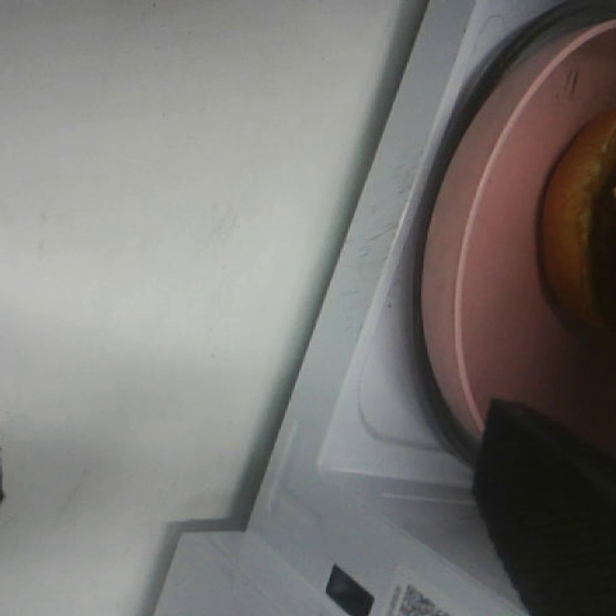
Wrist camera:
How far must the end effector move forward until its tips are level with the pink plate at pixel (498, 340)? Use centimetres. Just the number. 17.7
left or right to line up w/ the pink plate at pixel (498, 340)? right
